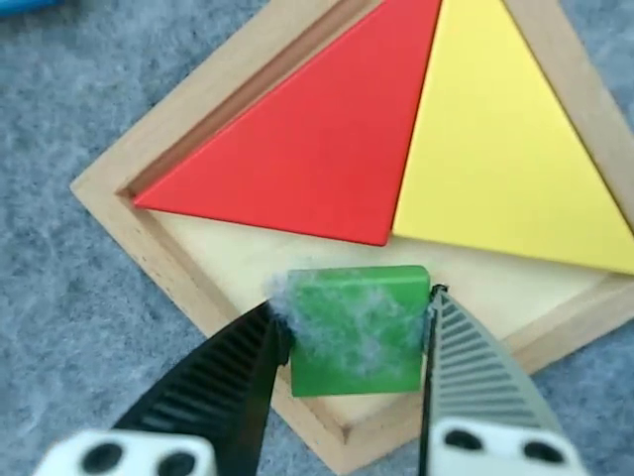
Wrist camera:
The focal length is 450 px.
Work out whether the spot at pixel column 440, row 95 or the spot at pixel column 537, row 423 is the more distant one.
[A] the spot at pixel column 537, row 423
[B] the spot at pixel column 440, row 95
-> [B]
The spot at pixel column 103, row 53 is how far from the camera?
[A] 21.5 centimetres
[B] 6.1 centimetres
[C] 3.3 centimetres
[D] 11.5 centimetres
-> [D]
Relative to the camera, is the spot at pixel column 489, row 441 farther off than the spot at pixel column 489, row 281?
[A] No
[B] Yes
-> [A]
